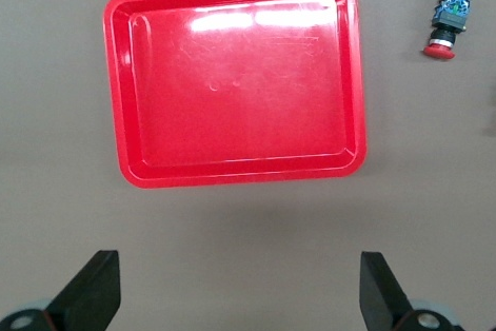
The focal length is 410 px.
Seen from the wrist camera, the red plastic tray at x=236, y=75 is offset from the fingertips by 1.2 inches left.
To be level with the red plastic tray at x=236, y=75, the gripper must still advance 15.8 inches.
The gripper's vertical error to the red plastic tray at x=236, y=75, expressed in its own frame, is 2.7 inches up.
